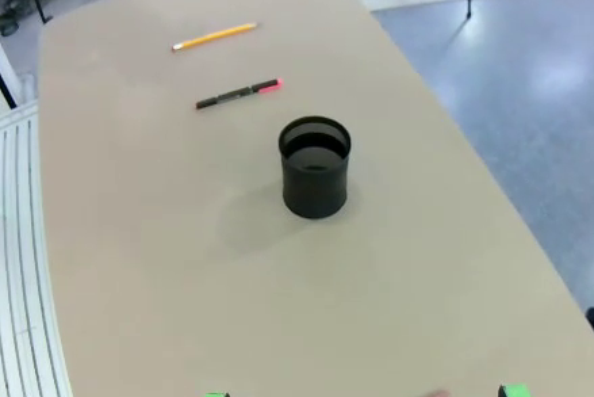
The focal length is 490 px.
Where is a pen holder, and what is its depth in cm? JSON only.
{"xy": [313, 141], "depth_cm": 56.8}
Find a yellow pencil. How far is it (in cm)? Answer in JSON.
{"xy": [246, 26], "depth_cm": 76.3}
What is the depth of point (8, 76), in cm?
165.7
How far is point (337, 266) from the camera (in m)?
0.580
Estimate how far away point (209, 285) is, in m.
0.556
